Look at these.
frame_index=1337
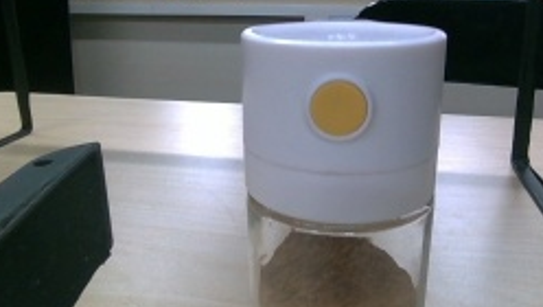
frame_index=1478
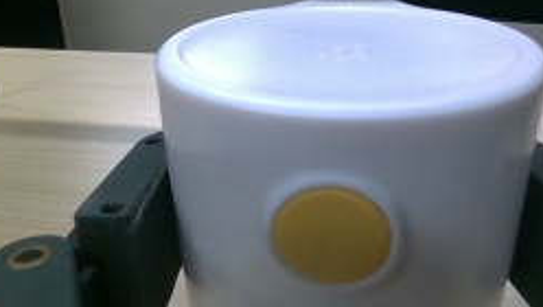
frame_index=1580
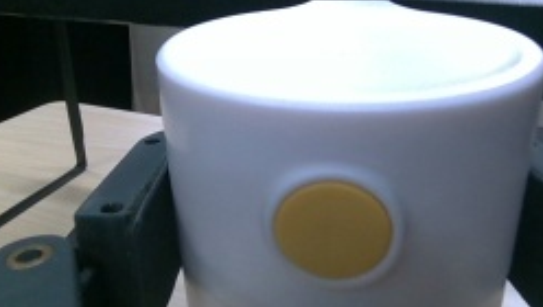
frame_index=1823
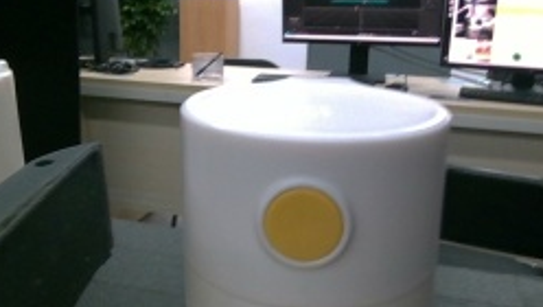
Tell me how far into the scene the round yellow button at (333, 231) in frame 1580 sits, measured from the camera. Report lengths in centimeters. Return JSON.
{"value_cm": 6.0}

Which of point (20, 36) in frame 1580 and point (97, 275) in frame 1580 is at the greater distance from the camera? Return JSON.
{"value": "point (20, 36) in frame 1580"}

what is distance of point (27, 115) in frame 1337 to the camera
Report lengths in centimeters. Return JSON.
{"value_cm": 48.3}

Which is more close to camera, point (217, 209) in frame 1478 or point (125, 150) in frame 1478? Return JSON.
{"value": "point (217, 209) in frame 1478"}

